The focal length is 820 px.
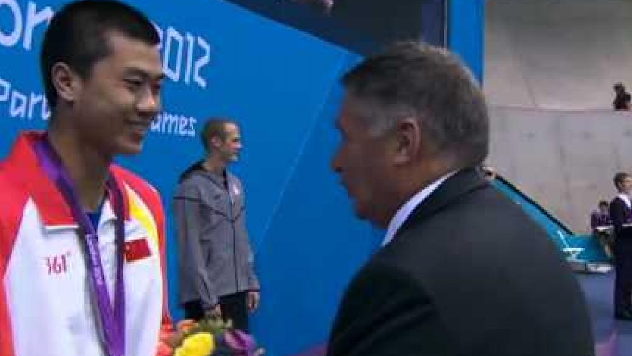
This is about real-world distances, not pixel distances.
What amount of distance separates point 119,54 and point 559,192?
16313mm

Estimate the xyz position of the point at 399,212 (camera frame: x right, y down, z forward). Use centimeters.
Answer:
(12, 5, 114)

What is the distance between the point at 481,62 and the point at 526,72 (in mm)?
11934

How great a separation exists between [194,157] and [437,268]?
3302 millimetres

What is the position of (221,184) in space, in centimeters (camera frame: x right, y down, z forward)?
(-42, 3, 361)

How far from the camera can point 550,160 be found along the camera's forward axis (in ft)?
55.0

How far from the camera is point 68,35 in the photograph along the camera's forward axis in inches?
53.1

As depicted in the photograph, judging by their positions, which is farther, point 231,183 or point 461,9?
point 461,9

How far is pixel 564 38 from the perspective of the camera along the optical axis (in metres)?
19.7

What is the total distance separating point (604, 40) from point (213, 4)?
677 inches

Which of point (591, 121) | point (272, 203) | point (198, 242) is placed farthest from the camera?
point (591, 121)

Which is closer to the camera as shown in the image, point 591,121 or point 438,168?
point 438,168

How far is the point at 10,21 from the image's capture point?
113 inches

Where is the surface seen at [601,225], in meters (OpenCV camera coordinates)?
(4.70, 0.79, 13.56)

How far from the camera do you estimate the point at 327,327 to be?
5.90 m

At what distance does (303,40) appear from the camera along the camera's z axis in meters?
5.25

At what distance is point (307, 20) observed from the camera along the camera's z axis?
530cm

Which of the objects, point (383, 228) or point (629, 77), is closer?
point (383, 228)

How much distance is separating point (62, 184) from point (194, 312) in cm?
235

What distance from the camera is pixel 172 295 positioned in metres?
3.99

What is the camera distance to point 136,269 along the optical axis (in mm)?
1466

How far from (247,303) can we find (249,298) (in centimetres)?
2

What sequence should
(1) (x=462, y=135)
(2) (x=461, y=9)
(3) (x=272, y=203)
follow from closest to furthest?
(1) (x=462, y=135)
(3) (x=272, y=203)
(2) (x=461, y=9)
